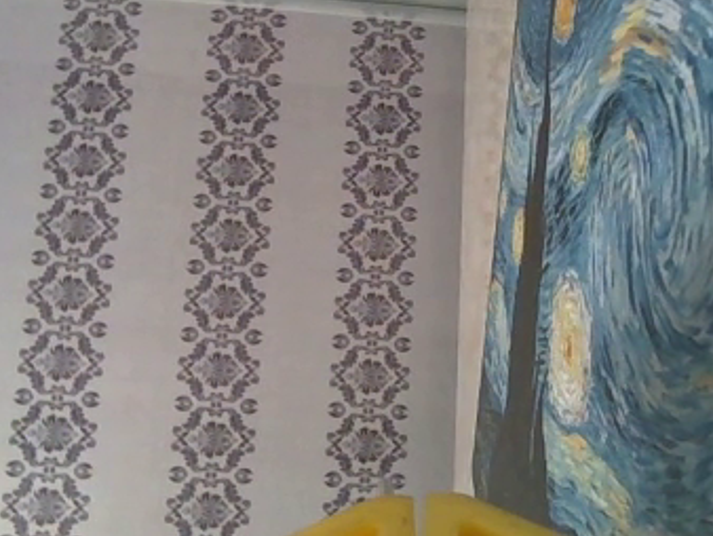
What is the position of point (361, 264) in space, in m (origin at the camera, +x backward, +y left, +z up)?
(-0.763, -0.006, 0.004)

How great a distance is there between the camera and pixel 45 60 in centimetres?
77.2

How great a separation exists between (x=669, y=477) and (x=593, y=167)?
0.046 meters

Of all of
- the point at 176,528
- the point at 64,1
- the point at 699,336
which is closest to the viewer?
the point at 699,336

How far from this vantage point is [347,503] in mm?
736

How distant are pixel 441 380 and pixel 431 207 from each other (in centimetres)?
15.8

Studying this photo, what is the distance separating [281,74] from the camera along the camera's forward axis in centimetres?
78.2

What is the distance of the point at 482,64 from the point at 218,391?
0.361 metres

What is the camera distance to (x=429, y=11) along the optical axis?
0.784 metres

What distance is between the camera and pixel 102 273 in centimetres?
75.3

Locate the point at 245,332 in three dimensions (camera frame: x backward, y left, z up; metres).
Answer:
(-0.752, 0.097, -0.056)

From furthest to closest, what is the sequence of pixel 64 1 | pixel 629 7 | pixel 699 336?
pixel 64 1, pixel 629 7, pixel 699 336

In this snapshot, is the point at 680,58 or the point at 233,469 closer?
the point at 680,58

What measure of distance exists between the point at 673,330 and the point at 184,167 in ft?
2.321

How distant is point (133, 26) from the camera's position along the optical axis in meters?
0.780

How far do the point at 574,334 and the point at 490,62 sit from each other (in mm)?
519

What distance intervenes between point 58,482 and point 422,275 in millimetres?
359

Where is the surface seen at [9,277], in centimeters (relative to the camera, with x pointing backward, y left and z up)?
(-74.9, 30.2, -0.7)

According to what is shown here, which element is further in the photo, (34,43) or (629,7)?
(34,43)

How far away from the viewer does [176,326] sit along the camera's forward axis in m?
0.750

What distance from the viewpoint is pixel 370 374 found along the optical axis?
75.1cm

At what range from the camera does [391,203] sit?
2.532ft

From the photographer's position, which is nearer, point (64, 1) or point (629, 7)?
point (629, 7)
